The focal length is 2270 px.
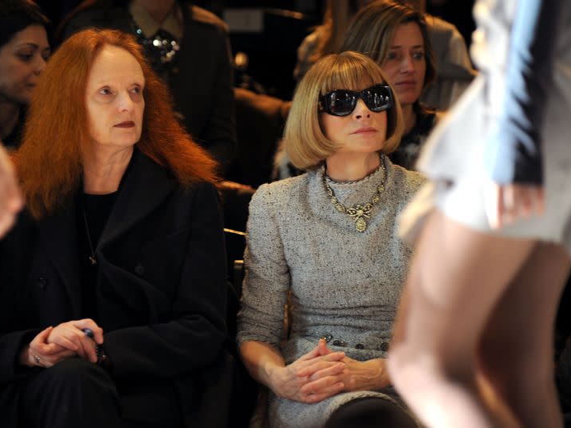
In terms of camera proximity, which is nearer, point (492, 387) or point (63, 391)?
point (492, 387)

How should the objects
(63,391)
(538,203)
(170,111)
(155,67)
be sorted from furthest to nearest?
(155,67) > (170,111) > (63,391) > (538,203)

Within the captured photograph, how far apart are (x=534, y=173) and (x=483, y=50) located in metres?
0.34

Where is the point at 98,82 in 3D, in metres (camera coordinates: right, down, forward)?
(-0.49, -0.34, 5.96)

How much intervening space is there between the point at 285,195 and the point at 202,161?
255mm

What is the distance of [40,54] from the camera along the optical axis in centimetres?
715

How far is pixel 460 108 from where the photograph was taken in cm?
366

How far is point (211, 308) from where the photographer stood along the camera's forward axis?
18.5 feet

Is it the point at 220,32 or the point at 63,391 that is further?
the point at 220,32

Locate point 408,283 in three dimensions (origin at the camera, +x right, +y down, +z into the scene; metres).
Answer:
(0.20, 0.12, 3.76)

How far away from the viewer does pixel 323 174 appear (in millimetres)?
6036

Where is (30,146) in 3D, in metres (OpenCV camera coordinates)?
(-0.67, -0.18, 5.95)

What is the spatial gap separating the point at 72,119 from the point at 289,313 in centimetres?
85

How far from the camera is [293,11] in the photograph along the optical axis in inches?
409

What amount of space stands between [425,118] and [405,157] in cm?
22

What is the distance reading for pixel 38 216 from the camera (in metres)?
5.68

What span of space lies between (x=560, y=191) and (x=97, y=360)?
209 centimetres

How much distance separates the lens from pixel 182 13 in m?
7.92

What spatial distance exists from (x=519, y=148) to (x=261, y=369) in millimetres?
2269

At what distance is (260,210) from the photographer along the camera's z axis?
5.94 metres

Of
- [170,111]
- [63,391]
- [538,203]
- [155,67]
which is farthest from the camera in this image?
[155,67]

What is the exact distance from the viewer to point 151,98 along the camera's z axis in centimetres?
614

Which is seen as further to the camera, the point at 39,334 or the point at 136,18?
the point at 136,18
